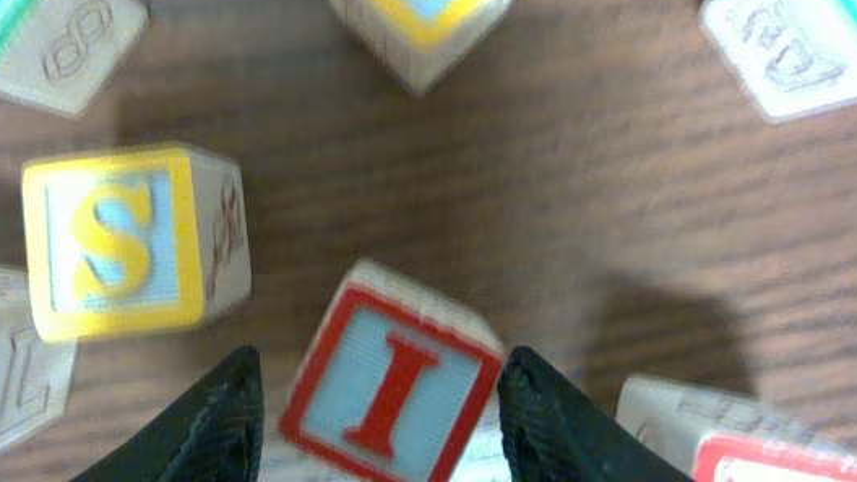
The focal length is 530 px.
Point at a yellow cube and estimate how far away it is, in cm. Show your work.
Pixel: (133, 211)
Edge pixels: (128, 149), (145, 330)
Apparent span = sqrt((145 - 128)^2 + (330 - 149)^2) = 182 px
Actual span ≈ 3.1 cm
Distance from the camera = focal length * actual span / apparent span = 530 * 3.1 / 182 = 9.0 cm
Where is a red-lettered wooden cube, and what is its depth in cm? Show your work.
Pixel: (403, 362)
Edge pixels: (313, 343), (476, 421)
Apparent span = sqrt((476 - 313)^2 + (421 - 343)^2) = 181 px
Actual span ≈ 2.9 cm
Distance from the camera = focal length * actual span / apparent span = 530 * 2.9 / 181 = 8.5 cm
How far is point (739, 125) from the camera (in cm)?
11.5
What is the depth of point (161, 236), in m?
0.089
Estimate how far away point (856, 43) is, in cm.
8.7
